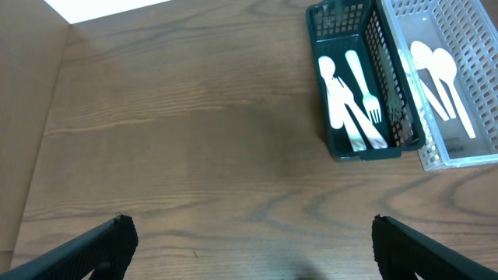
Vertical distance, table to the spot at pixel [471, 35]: 0.061 metres
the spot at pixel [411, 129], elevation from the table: 0.071 metres
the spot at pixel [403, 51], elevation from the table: 0.087 metres
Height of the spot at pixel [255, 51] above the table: 0.000 metres
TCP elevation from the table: 0.346 metres
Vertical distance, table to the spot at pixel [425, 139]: 0.085 metres
